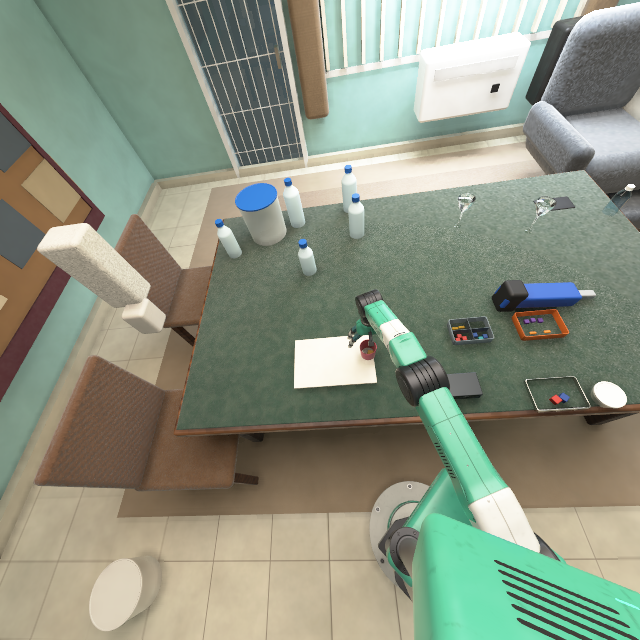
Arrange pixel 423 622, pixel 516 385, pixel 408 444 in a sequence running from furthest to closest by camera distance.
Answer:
pixel 408 444 > pixel 516 385 > pixel 423 622

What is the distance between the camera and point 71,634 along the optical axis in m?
1.492

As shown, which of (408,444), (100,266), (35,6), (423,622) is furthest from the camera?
(35,6)

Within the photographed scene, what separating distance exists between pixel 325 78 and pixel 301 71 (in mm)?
233

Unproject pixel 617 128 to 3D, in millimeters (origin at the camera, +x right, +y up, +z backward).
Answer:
(2198, 1415, -2114)

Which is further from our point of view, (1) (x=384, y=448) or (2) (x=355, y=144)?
(2) (x=355, y=144)

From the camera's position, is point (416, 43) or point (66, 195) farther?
point (416, 43)

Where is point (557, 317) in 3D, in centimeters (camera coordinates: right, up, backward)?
(100.3, 1.1, -120.9)

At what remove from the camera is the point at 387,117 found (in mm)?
3079

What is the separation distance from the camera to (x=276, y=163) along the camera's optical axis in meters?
3.399

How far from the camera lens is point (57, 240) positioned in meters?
1.136

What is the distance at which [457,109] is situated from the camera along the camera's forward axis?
266.3 centimetres

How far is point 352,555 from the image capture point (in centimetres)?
150.1

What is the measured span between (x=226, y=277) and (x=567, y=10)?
3636 millimetres

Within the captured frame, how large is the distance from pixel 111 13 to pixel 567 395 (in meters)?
4.084

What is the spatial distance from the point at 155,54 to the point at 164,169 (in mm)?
1142

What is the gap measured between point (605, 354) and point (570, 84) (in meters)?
2.191

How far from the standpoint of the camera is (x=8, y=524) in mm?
1773

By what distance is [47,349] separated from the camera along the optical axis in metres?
2.161

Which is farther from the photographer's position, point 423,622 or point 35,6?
point 35,6

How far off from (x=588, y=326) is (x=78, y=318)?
11.163 ft

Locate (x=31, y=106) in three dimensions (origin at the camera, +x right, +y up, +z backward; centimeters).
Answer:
(-222.8, 164.9, -221.1)

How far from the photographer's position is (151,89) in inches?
111.03
